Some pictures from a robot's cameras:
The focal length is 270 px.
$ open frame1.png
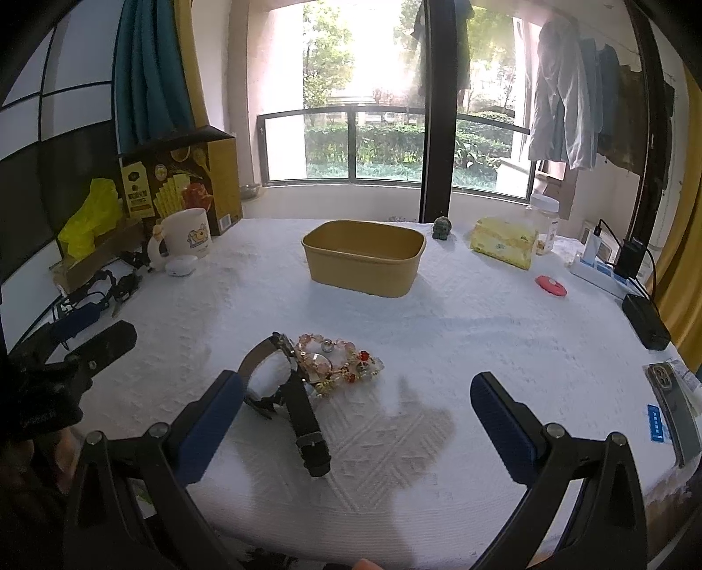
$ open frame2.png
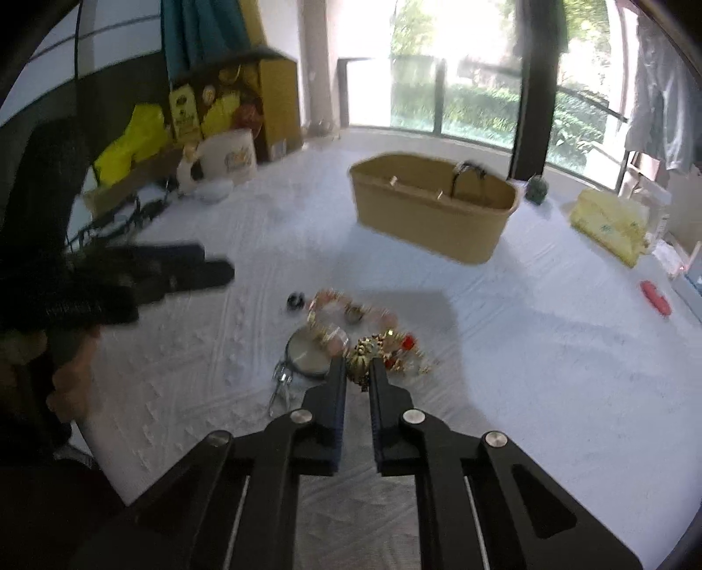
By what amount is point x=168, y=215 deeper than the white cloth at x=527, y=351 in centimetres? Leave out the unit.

17.8

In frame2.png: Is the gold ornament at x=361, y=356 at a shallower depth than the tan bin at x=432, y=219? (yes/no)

Yes.

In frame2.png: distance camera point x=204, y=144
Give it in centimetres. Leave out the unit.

35.8

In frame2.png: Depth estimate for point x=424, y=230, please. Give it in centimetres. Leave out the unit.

22.2

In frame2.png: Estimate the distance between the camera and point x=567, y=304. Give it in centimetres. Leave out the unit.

17.6

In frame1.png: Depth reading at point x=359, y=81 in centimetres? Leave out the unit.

157.7

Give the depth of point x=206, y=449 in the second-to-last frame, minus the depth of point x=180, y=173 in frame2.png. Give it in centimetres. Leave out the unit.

-25.5

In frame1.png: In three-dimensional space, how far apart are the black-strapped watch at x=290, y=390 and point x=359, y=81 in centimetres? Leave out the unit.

218.9

